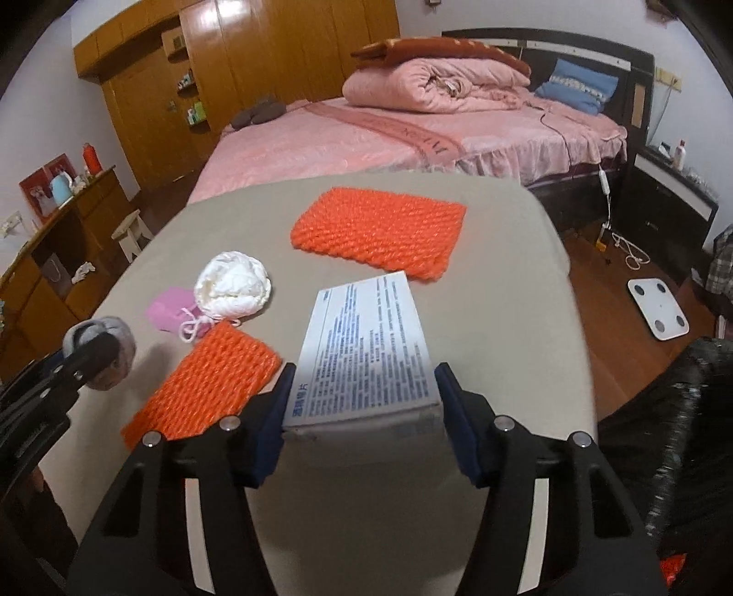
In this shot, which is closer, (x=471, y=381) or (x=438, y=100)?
(x=471, y=381)

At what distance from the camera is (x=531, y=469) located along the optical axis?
5.2 cm

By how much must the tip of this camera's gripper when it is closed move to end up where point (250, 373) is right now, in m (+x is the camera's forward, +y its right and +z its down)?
(0.031, -0.074, 0.009)

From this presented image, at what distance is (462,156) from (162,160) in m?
3.54

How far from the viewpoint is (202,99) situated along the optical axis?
1908mm

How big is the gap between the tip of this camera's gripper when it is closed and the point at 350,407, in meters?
0.04

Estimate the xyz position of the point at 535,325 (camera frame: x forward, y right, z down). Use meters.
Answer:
(0.166, 0.114, 0.017)

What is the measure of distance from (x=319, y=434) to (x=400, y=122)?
2.992 ft

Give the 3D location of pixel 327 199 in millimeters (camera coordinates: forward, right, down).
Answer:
(271, -40, -103)

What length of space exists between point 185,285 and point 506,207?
0.35 metres

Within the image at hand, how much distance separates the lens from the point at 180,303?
202 mm

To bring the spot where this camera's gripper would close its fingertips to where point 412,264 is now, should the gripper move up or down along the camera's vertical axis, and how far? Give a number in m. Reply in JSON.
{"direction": "up", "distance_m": 0.062}

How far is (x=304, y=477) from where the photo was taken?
123 mm

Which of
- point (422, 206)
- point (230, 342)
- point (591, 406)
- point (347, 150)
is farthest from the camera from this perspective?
point (347, 150)

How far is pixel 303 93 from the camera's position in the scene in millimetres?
2301

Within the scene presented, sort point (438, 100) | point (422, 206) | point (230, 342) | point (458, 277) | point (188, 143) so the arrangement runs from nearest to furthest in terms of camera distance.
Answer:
point (230, 342)
point (458, 277)
point (422, 206)
point (438, 100)
point (188, 143)

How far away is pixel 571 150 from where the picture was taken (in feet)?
2.33

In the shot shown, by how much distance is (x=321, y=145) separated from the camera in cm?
68.4

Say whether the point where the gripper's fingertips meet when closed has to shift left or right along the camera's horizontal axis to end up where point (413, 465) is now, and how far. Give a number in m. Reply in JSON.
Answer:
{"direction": "right", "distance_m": 0.022}

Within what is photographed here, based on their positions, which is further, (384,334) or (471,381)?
(471,381)

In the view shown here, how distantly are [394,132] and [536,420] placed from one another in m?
0.78

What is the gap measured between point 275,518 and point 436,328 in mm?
150

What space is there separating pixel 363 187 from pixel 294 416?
290 millimetres

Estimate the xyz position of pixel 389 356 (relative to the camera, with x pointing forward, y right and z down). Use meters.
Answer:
(0.111, 0.009, 0.023)

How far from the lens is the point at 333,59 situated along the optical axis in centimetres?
212.5

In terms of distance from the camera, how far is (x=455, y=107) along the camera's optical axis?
794 millimetres

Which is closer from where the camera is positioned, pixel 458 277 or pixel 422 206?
pixel 458 277
